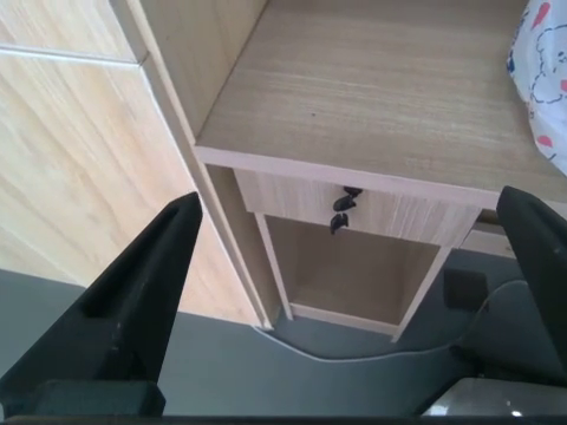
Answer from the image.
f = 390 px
- Could you estimate how far pixel [137, 213] is from the camera?
A. 22.1 in
B. 233.6 in
C. 106.5 in
D. 48.6 in
- A
- Please compare the key at [341, 207] and pixel [157, 197] and say which is nearer to the camera.
A. pixel [157, 197]
B. the key at [341, 207]
- B
- What's the as-the-crow-flies distance from pixel [157, 197] to the key at [341, 207]?
A. 9.6 in
B. 19.0 in
- A
- How far off is pixel [210, 24] from whoever took this picture?
A. 56.8 in
B. 30.6 in
C. 8.9 in
D. 16.5 in
- D
- Is pixel [300, 198] at a shallower depth than pixel [449, 268]?
A. No
B. Yes
- B
- How far back from the lens is pixel [230, 96]?
A. 12.4 in
B. 18.2 in
C. 8.5 in
D. 5.8 in
- B
- Please report the distance between the lens and pixel [266, 97].
A. 18.0 in
B. 33.2 in
C. 61.3 in
D. 113.2 in
- A
